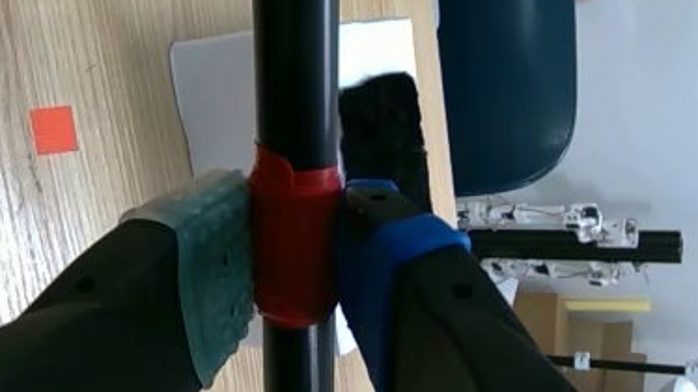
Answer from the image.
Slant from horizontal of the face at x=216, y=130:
89 deg
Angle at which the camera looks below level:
32 deg
